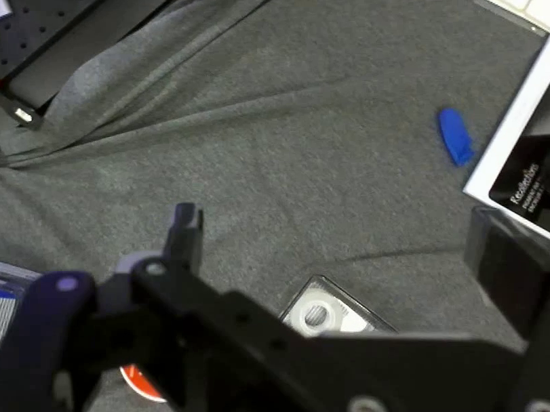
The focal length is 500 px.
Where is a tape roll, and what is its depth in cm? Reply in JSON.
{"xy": [317, 311], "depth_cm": 53.5}
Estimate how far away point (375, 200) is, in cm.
53.1
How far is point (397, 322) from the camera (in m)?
0.537
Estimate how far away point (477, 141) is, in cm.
52.9
